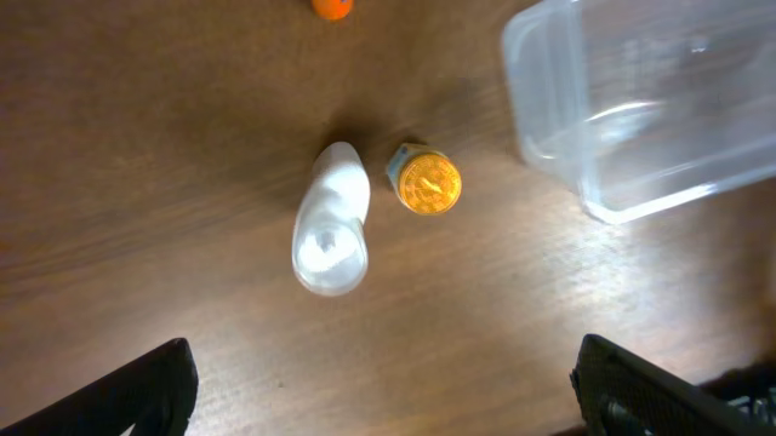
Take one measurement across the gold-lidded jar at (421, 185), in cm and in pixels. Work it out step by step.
Real size: about 3.9 cm
Edges: (410, 208), (438, 152)
Size in pixels = sqrt((438 - 410)^2 + (208 - 152)^2) = 63 px
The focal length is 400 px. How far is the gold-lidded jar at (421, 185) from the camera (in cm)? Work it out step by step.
Distance = focal length * real size / size in pixels = 400 * 3.9 / 63 = 24.8 cm
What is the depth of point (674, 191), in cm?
22.2
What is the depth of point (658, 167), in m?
0.321
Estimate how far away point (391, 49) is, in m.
0.266
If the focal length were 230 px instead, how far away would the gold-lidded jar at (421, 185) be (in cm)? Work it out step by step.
Distance = focal length * real size / size in pixels = 230 * 3.9 / 63 = 14.2 cm
